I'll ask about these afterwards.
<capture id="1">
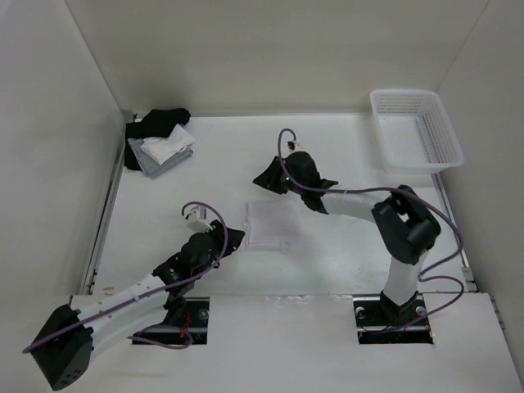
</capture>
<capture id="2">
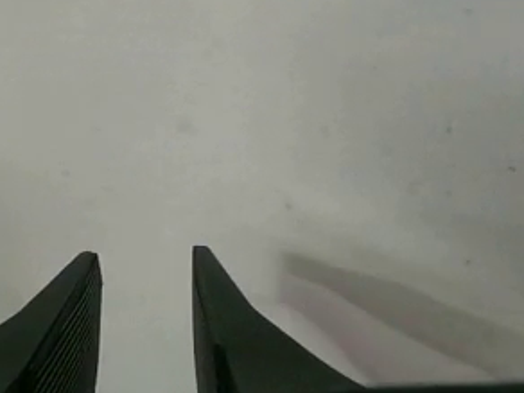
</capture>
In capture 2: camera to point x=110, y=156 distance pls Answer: 28.4 cm
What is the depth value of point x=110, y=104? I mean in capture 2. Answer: 28.2 cm
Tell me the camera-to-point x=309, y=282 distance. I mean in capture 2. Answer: 22.4 cm
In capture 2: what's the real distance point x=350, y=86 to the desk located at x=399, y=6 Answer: 2.6 cm
